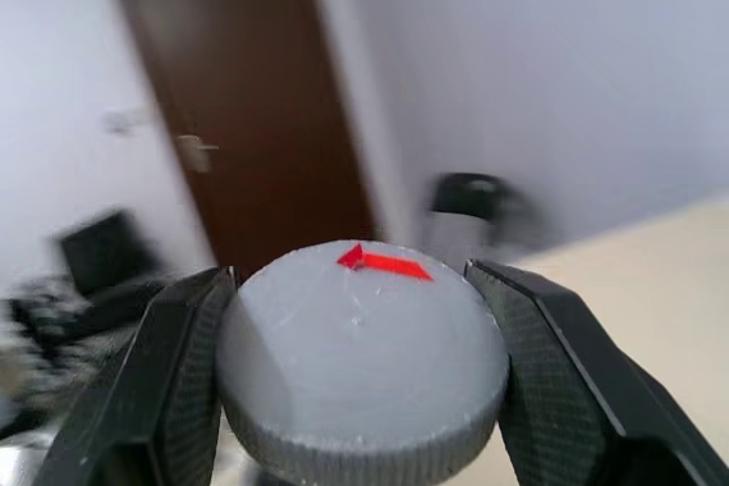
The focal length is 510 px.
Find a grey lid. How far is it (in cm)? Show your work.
Location: (361, 360)
Opposite edges: (217, 342), (501, 396)
Span in the image = sqrt((501 - 217)**2 + (396 - 342)**2) = 289 px
Physical span ~ 4.6 cm
Distance = focal length * physical span / span in the image = 510 * 4.6 / 289 = 8.1 cm
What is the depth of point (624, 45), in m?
0.845
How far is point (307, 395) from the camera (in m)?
0.074
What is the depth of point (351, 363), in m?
0.078
